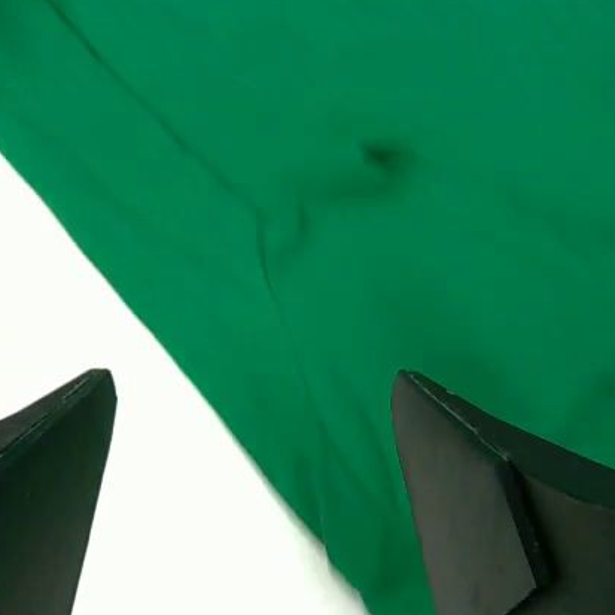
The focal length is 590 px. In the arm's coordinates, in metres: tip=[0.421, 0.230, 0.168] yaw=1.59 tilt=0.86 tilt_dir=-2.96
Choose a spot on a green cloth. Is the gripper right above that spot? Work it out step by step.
Green cloth: pixel (347, 164)
Going straight down, the gripper lands at: (316, 336)
Offset right in the picture ≈ 0.017 m
Offset up in the picture ≈ 0.090 m
Picture right, in the arm's axes = (cos(yaw), sin(yaw)) = (cos(1.59), sin(1.59)) = (-0.019, 1.000)
Picture up, in the arm's axes = (-sin(yaw), cos(yaw)) = (-1.000, -0.019)
Move = offset right × picture right + offset up × picture up = 0.017 × (-0.019, 1.000) + 0.090 × (-1.000, -0.019) = (-0.090, 0.015) m
Goal = tip + move = (0.421, 0.230) + (-0.090, 0.015) = (0.331, 0.245) m
Length of the move = √((-0.090)² + 0.015²) = 0.091 m
Lined up (within 0.02 m)? 0.091 ≥ 0.02, so no
